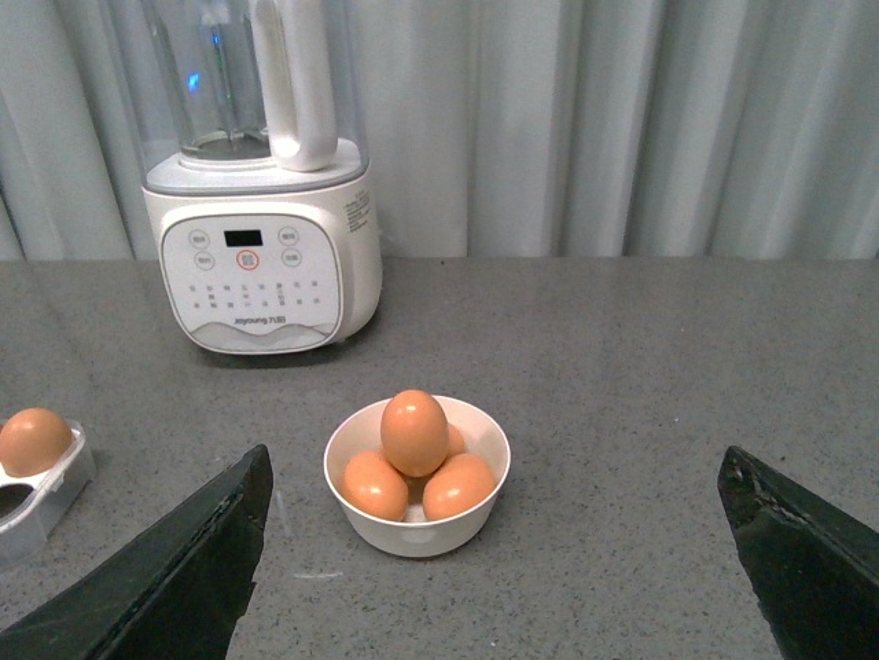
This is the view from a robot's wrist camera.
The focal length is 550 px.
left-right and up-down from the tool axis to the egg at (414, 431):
25 millimetres to the left, 145 millimetres down.
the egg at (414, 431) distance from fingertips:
235 millimetres.
